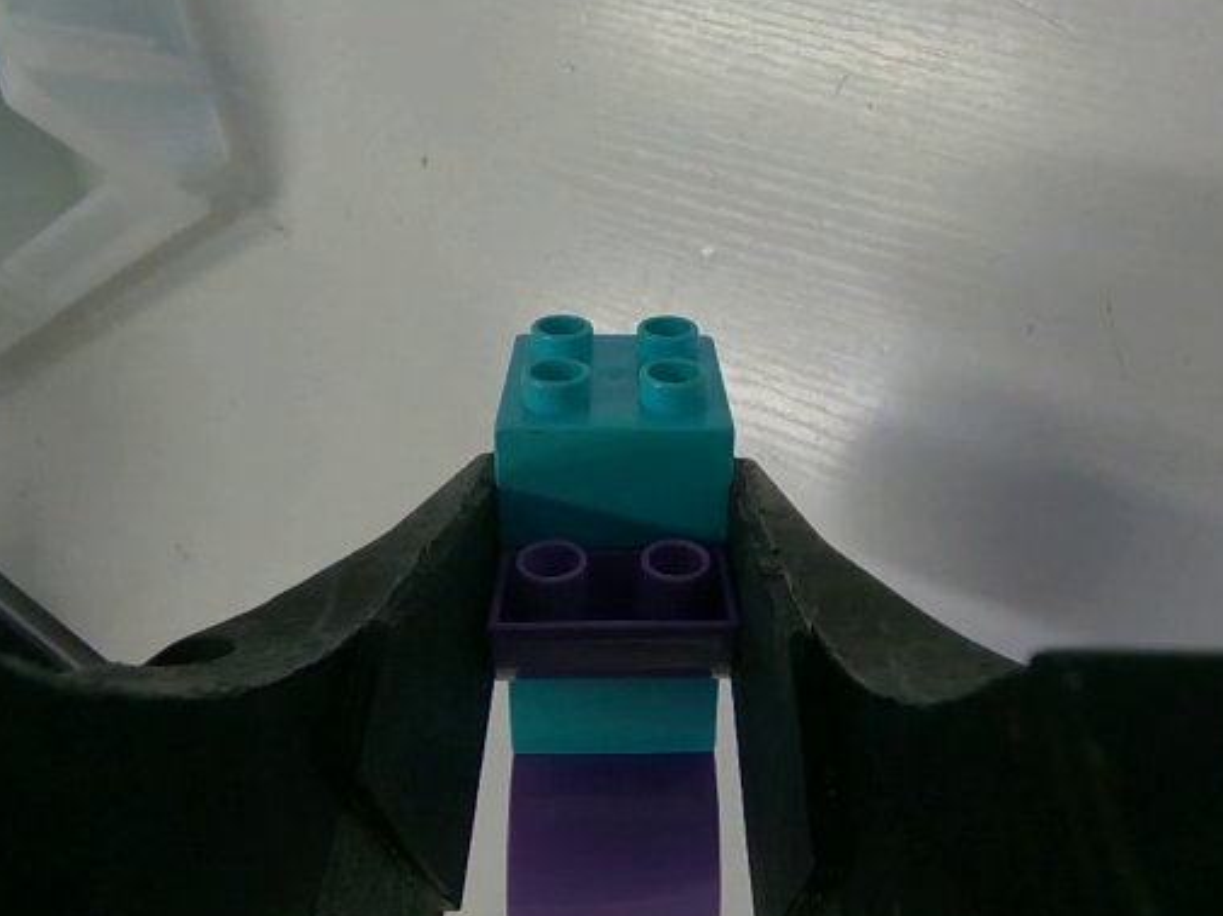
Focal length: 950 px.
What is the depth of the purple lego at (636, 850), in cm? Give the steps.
Actual size ≈ 3.1 cm
Edge pixels: (509, 850), (718, 850)
Size in pixels = 718 − 509 = 209 px
Distance from the camera = focal length × actual size / size in pixels = 950 × 3.1 / 209 = 14.1 cm
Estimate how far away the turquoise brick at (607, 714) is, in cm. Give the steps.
Actual size ≈ 3.0 cm
Edge pixels: (512, 714), (715, 714)
Size in pixels = 715 − 512 = 203 px
Distance from the camera = focal length × actual size / size in pixels = 950 × 3.0 / 203 = 14.0 cm
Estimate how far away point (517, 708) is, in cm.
14.0
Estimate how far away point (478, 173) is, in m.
0.302
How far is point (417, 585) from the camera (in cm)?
9.3
